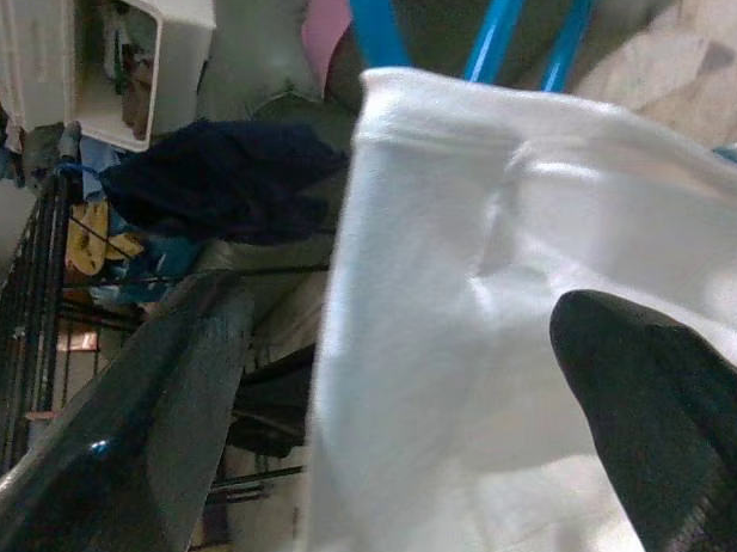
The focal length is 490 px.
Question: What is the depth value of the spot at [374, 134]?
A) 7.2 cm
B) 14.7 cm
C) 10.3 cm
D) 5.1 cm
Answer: C) 10.3 cm

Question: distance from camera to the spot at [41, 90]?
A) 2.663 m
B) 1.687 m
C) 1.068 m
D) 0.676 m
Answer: C) 1.068 m

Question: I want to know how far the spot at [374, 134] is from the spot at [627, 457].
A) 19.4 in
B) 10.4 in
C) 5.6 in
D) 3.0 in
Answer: D) 3.0 in

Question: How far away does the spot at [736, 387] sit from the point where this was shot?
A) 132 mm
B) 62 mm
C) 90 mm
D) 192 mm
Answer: B) 62 mm

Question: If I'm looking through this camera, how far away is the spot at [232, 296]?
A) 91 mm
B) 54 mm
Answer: A) 91 mm

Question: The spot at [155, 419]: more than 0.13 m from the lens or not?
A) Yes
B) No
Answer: B) No

